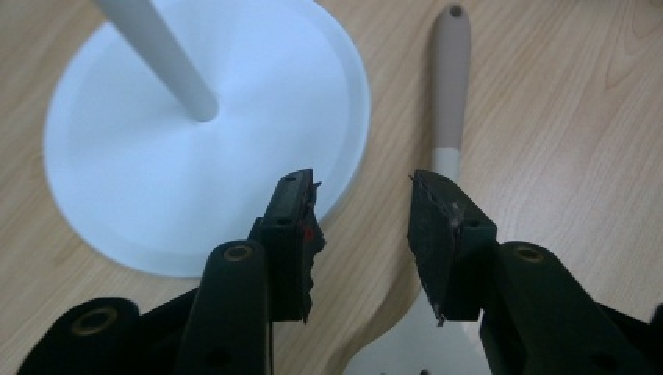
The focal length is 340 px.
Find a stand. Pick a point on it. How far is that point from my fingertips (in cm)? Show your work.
Where the fingertips would meet: at (360, 210), depth ≈ 11.4 cm
Stand: at (157, 188), depth ≈ 20.4 cm
Ahead = object depth - fingertip depth = 20.4 - 11.4 = 9.0 cm
Right of the fingertips ≈ -11.5 cm
Down from the fingertips ≈ -0.7 cm
Total distance = √(ahead² + right² + down²) = √(9.0² + (-11.5)² + (-0.7)²) = 14.6 cm
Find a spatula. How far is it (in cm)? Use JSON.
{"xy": [446, 149], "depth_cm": 18.9}
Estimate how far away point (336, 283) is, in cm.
19.4
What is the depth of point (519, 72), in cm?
22.3
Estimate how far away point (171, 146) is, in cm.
21.1
